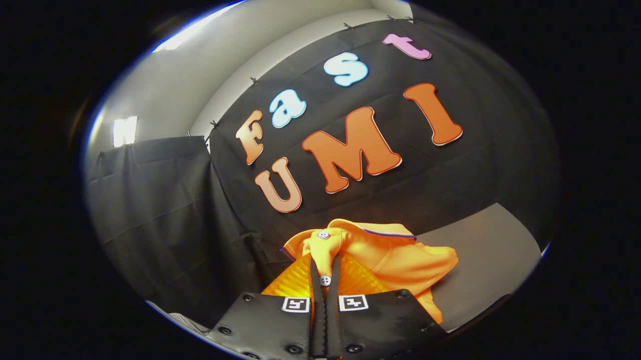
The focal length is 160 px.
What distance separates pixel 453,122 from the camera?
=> I'd estimate 489 millimetres.
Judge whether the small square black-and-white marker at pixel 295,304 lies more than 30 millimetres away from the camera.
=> yes
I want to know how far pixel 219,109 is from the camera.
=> It's about 1832 millimetres away.
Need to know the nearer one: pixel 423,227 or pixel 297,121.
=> Closer: pixel 423,227
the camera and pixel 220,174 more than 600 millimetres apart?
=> yes
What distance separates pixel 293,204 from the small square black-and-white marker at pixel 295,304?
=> It comes to 896 millimetres.
